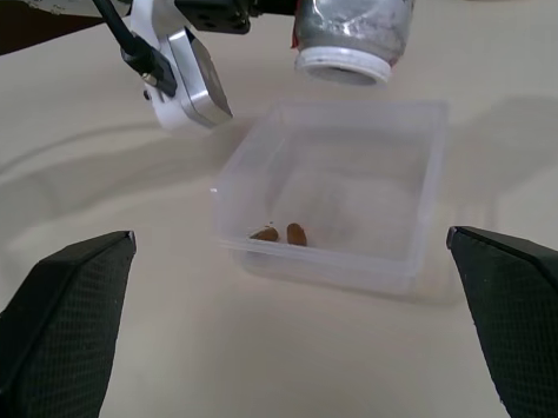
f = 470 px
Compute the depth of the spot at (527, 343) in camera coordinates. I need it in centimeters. 7.6
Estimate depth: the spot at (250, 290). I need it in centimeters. 24.1
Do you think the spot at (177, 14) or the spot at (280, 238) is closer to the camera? spot at (177, 14)
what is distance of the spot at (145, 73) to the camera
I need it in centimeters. 19.2
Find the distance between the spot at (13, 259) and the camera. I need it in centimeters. 29.2
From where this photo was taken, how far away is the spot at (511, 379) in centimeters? 8.0
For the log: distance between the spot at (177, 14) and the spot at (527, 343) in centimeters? 20.0
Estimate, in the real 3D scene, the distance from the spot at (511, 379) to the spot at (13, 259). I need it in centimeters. 29.8
